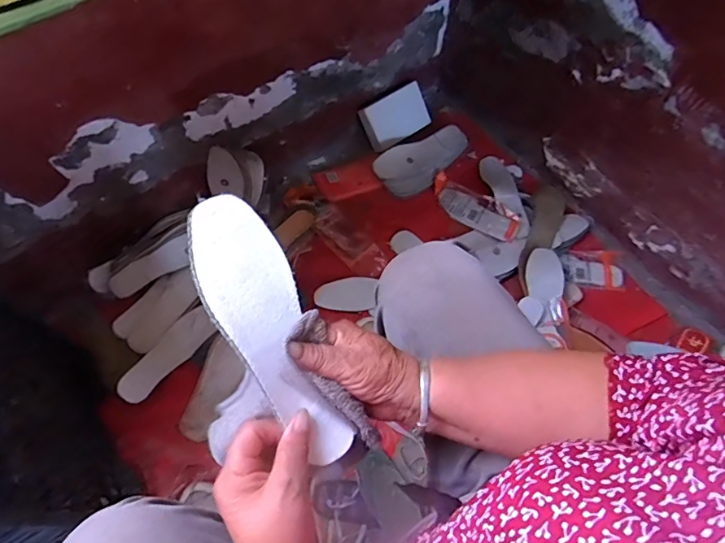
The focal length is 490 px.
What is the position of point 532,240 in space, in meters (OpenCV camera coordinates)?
(0.351, -0.065, 1.004)

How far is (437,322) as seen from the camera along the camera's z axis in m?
0.448

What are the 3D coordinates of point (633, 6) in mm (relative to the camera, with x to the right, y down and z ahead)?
(419, -411, 752)

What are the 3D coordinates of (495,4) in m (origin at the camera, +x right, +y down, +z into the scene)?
(0.264, -0.533, 0.968)

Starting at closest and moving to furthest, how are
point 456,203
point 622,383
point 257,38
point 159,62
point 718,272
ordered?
point 622,383 → point 159,62 → point 257,38 → point 718,272 → point 456,203

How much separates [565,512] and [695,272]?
84.1 centimetres

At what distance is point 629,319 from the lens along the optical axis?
94.7 cm

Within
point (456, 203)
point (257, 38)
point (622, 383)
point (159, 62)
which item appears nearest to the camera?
point (622, 383)

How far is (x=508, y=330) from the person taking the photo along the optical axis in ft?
1.454

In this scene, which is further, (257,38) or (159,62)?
(257,38)

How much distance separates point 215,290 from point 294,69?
654 mm

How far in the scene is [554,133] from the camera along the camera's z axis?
3.331 ft

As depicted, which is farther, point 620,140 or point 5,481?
point 620,140

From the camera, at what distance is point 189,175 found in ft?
2.963

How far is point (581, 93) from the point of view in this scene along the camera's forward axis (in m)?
0.908

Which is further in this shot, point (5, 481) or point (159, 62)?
point (159, 62)

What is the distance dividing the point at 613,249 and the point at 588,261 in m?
0.068

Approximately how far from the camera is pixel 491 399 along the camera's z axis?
0.383 metres

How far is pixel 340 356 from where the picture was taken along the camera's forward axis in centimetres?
37.4

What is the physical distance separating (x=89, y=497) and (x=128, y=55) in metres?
0.606

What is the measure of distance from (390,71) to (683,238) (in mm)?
677

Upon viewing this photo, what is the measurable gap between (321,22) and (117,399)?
745mm

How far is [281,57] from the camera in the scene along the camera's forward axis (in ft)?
2.810
